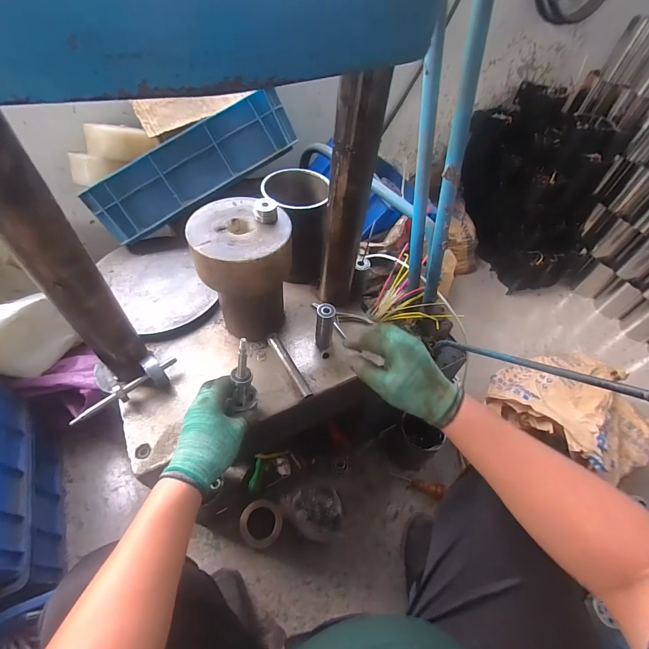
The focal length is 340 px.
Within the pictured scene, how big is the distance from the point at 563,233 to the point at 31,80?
5.339 feet

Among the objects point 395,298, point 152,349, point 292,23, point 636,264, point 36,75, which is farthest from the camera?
point 636,264

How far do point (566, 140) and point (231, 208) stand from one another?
4.022 ft

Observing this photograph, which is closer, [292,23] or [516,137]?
[292,23]

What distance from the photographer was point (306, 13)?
0.899ft

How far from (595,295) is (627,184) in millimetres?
415

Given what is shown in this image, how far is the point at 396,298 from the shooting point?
2.523ft

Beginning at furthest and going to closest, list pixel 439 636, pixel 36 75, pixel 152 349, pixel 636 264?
1. pixel 636 264
2. pixel 152 349
3. pixel 439 636
4. pixel 36 75

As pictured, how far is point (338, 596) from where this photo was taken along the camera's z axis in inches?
30.18

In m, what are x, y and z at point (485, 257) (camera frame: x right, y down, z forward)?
(0.711, -0.298, 1.504)

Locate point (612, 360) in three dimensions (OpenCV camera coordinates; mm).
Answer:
(1019, 128, 1205)

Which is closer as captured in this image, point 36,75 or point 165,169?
point 36,75

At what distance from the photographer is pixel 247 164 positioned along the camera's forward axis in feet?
2.322

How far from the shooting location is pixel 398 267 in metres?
0.782

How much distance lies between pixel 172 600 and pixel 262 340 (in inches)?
14.80

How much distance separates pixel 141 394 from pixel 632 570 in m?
0.630

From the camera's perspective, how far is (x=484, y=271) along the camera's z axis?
144.9 centimetres

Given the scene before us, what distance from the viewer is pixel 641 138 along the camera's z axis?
114.7 centimetres

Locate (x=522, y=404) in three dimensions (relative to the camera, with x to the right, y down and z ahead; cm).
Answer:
(48.5, 19.6, 83.7)

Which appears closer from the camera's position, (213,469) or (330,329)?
(213,469)

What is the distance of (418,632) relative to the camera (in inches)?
14.43

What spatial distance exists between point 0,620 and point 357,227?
96.9 cm

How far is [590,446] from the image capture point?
0.756 metres
